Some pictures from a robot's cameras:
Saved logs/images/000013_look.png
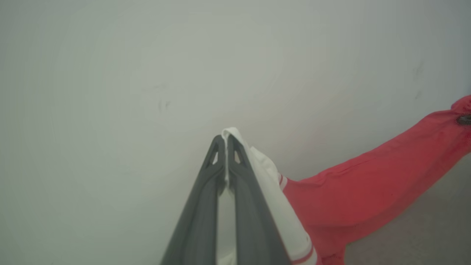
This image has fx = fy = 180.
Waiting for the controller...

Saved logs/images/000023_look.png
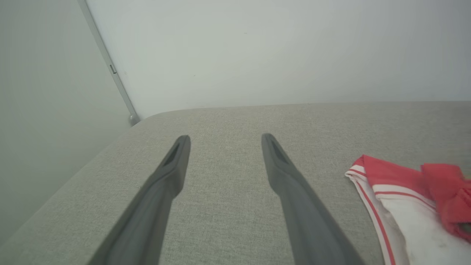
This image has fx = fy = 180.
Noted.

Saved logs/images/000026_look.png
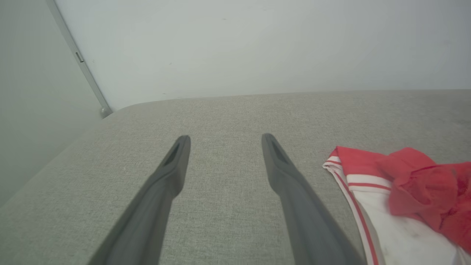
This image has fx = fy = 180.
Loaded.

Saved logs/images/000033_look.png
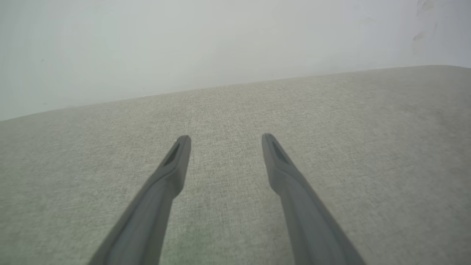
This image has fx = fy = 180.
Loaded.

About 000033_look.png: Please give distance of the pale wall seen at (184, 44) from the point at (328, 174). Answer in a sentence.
The straight-line distance between the pale wall seen at (184, 44) and the point at (328, 174) is 444 mm.

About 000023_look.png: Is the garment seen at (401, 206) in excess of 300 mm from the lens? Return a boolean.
false

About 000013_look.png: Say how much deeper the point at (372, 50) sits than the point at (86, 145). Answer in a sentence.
The depth of the point at (372, 50) exceeds that of the point at (86, 145) by 86 mm.

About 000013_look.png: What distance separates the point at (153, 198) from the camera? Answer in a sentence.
The point at (153, 198) sits 374 mm from the camera.

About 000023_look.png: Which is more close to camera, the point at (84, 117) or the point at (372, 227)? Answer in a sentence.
The point at (84, 117) and the point at (372, 227) differ in depth, and the closer of them is the point at (372, 227).

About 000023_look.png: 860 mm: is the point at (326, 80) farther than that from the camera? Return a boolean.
false

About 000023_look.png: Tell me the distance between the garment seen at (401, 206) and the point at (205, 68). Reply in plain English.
Straight-line distance, the garment seen at (401, 206) to the point at (205, 68): 640 mm.

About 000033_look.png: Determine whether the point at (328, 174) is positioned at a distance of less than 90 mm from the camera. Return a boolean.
false

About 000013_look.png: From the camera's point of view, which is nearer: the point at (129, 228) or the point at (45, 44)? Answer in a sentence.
Of the two, the point at (129, 228) and the point at (45, 44), the one nearest the camera is the point at (45, 44).

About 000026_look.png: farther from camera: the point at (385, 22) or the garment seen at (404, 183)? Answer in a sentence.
Of the point at (385, 22) and the garment seen at (404, 183), the more distant from the viewpoint is the point at (385, 22).

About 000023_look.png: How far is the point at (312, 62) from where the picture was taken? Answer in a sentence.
The distance between the lens and the point at (312, 62) is 576 mm.

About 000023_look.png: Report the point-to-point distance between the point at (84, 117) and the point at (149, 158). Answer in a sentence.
The 3D distance between the point at (84, 117) and the point at (149, 158) comes to 512 mm.

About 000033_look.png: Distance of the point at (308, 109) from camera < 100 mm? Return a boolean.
false

